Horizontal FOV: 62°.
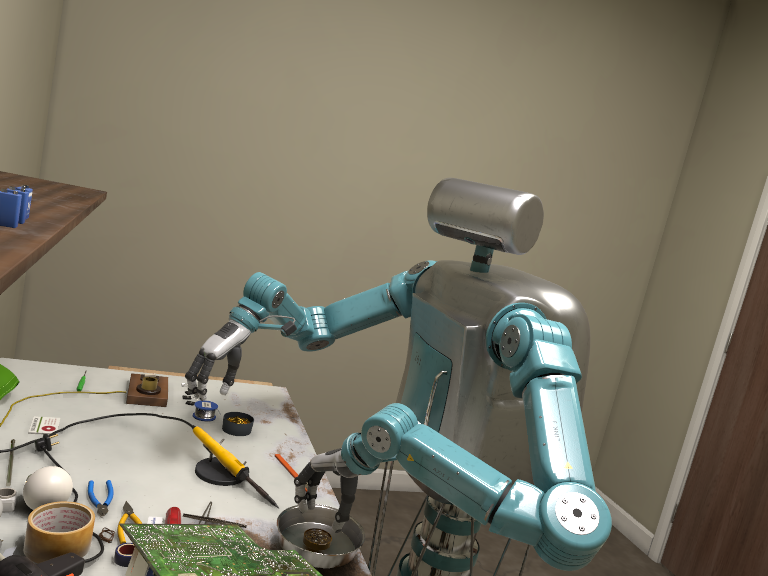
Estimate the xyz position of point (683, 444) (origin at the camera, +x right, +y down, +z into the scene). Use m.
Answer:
(1.338, 0.699, 2.846)

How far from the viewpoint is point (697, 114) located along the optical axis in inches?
121.63

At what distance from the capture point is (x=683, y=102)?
10.006 feet

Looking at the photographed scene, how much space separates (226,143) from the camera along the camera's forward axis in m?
2.451

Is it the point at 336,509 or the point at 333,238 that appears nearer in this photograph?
the point at 336,509

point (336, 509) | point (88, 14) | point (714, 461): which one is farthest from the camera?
point (714, 461)

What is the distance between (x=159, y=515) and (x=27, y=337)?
1641mm

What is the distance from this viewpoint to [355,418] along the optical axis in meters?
2.878

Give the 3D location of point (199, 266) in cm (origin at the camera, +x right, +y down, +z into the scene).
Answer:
(-73.0, -8.5, 252.0)

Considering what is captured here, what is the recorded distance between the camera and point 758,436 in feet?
8.312

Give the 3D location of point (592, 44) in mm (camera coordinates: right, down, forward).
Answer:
(928, -1084, 2836)

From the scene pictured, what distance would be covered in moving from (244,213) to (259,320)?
1.326 metres

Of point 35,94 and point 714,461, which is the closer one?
point 35,94

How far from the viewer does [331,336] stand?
1.534 meters

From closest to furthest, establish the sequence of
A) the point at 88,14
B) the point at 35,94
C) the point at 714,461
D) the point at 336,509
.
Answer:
the point at 336,509 < the point at 35,94 < the point at 88,14 < the point at 714,461

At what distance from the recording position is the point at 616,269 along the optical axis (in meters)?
3.141

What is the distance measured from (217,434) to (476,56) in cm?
196.8

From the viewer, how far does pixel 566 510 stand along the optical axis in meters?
0.830

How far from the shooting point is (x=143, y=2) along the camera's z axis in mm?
2262

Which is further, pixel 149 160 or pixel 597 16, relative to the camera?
pixel 597 16

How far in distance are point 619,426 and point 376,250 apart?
1594 millimetres

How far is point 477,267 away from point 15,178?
40.91 inches

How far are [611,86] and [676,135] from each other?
44.9 cm
